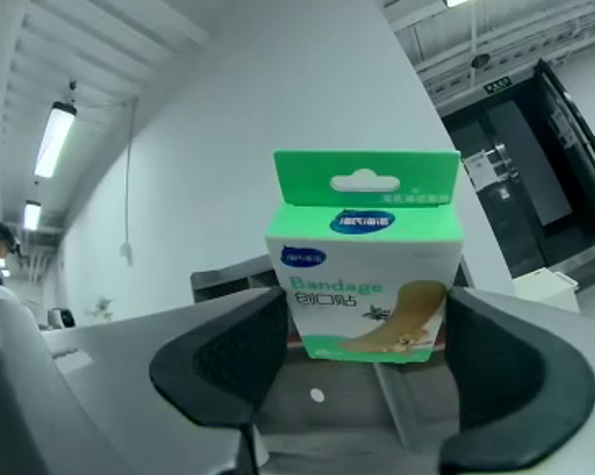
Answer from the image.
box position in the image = [364, 249]
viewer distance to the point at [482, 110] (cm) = 233
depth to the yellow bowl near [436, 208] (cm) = yellow bowl not visible
